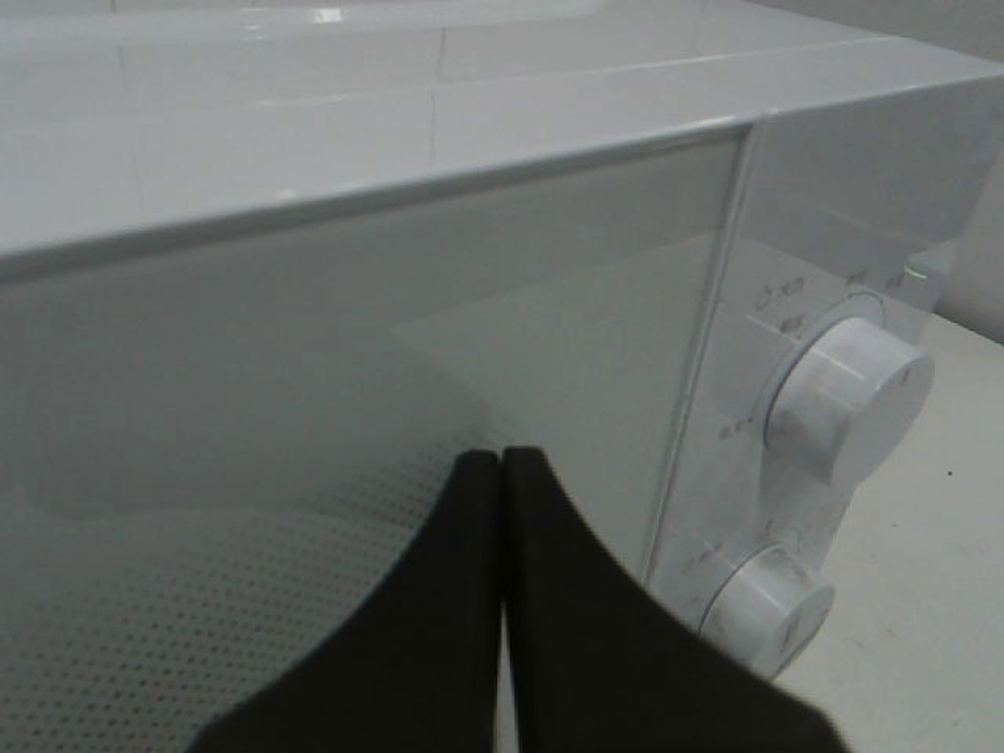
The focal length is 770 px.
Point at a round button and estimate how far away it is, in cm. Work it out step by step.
Pixel: (849, 400)
Edges: (805, 468), (891, 335)
Span in pixels = √((891 − 805)² + (468 − 335)²) = 158 px
Real span ≈ 3.6 cm
Distance from the camera = focal length × real span / span in pixels = 770 × 3.6 / 158 = 17.5 cm
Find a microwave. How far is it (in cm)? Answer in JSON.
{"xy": [325, 251], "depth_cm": 9.4}
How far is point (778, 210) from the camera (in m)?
0.15
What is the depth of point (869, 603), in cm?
35.4
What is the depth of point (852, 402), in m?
0.17
